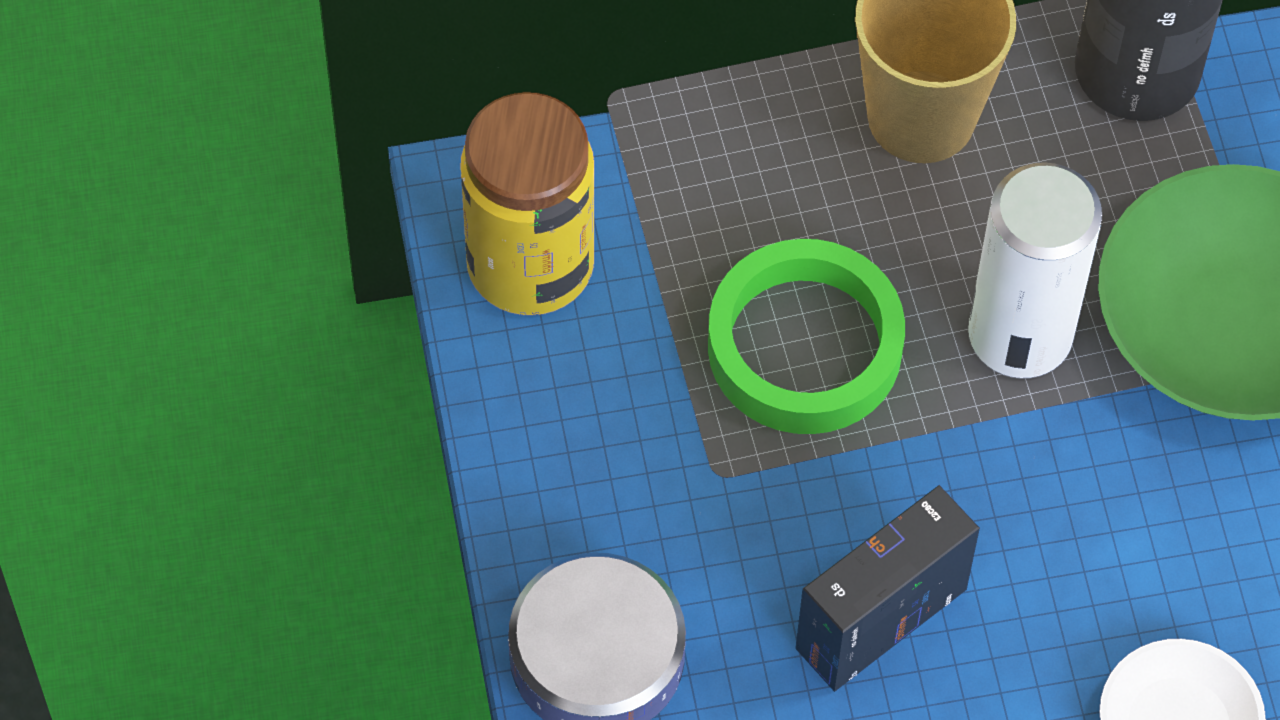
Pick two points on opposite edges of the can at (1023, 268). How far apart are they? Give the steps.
Actual size ≈ 5.2 cm
Endpoints: (980, 260), (1086, 280)
Size in the image = √((1086 − 980)² + (280 − 260)²) = 108 px
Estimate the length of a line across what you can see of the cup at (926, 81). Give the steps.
Actual size ≈ 6.7 cm
Endpoints: (863, 81), (994, 81)
Size in the image = 994 − 863 = 131 px
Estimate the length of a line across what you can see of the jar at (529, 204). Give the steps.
Actual size ≈ 6.3 cm
Endpoints: (463, 204), (593, 204)
Size in the image = 593 − 463 = 130 px
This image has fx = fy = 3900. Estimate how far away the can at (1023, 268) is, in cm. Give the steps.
Distance from the camera = focal length × actual size / size in the image = 3900 × 5.2 / 108 = 187.8 cm
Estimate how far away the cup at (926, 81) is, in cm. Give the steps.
Distance from the camera = focal length × actual size / size in the image = 3900 × 6.7 / 131 = 199.5 cm
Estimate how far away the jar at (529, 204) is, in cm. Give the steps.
Distance from the camera = focal length × actual size / size in the image = 3900 × 6.3 / 130 = 189.0 cm
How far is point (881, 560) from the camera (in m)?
1.841
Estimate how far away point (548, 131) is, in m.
1.889
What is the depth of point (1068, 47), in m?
2.057
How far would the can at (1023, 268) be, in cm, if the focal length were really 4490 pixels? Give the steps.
Distance from the camera = focal length × actual size / size in the image = 4490 × 5.2 / 108 = 216.2 cm
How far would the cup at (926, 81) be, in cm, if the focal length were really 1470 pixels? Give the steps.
Distance from the camera = focal length × actual size / size in the image = 1470 × 6.7 / 131 = 75.2 cm
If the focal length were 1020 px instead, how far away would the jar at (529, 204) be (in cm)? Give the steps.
Distance from the camera = focal length × actual size / size in the image = 1020 × 6.3 / 130 = 49.4 cm
